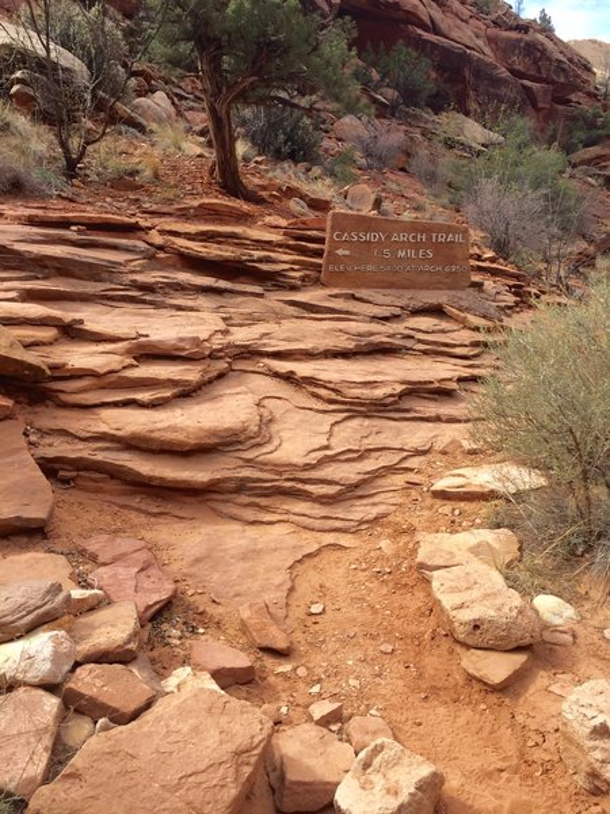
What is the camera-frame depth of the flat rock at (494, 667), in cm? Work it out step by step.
Edge pixels: (459, 659), (528, 663)
True size parallel to the image plane ≈ 28.3 cm
Apparent size = √((528 - 459)² + (663 - 659)²) = 69 px
Focal length ≈ 730 px
Depth = focal length · true size / apparent size = 730 · 28.3 / 69 = 299.4 cm
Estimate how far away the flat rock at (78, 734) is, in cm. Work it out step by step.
Edge pixels: (84, 715), (66, 751)
True size parallel to the image plane ≈ 12.2 cm
Apparent size = √((84 - 66)² + (751 - 715)²) = 40 px
Depth = focal length · true size / apparent size = 730 · 12.2 / 40 = 222.7 cm
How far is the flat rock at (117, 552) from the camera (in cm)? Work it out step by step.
Edge pixels: (83, 555), (143, 540)
True size parallel to the image plane ≈ 30.1 cm
Apparent size = √((143 - 83)² + (555 - 540)²) = 62 px
Depth = focal length · true size / apparent size = 730 · 30.1 / 62 = 354.4 cm
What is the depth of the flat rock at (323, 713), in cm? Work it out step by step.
Edge pixels: (308, 712), (343, 712)
True size parallel to the image plane ≈ 13.2 cm
Apparent size = 343 - 308 = 35 px
Depth = focal length · true size / apparent size = 730 · 13.2 / 35 = 275.3 cm
